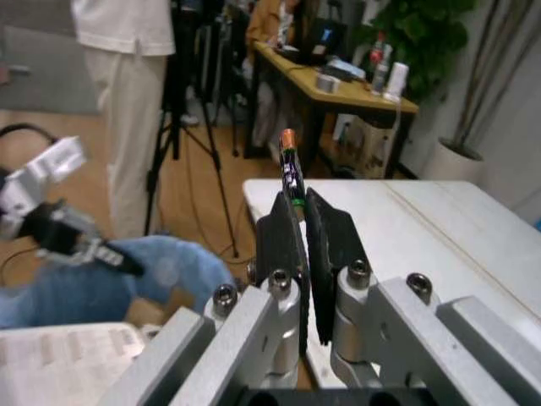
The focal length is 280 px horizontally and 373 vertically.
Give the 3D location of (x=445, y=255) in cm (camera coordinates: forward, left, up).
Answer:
(54.8, -35.8, -7.6)

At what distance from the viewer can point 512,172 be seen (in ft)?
6.694

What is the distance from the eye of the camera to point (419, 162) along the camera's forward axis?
278.6cm

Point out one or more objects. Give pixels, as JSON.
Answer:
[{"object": "thin pen-like stick", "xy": [291, 174]}]

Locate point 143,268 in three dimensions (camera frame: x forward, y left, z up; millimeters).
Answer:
(355, 160, -61)

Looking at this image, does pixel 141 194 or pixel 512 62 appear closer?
pixel 141 194

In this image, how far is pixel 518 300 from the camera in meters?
0.496

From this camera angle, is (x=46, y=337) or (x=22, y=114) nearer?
(x=46, y=337)

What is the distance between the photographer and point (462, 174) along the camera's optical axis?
2.060 metres

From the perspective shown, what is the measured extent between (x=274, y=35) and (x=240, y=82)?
428 millimetres

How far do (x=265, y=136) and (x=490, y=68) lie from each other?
5.673ft

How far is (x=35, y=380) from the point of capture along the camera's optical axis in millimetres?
211

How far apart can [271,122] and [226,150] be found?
0.451 metres

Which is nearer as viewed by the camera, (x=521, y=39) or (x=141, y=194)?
(x=141, y=194)

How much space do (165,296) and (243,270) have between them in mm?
1172

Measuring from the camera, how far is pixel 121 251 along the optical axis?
1.100ft

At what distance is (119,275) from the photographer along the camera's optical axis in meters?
0.342

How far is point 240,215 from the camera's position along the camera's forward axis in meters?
1.862
